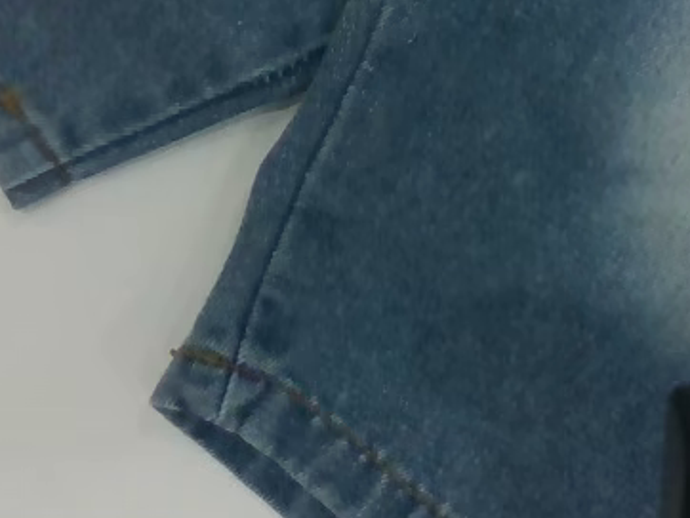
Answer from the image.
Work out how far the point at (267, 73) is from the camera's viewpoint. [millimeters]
About 296 millimeters.
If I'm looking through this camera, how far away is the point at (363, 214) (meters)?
Depth: 0.285 meters.
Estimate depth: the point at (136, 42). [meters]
Its depth is about 0.302 meters.
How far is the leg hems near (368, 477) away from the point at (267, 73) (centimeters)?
The distance is about 10.4 centimeters.
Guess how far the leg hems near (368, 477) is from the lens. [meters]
Somewhere near 0.289 meters.
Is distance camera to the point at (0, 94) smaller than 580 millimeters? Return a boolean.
true
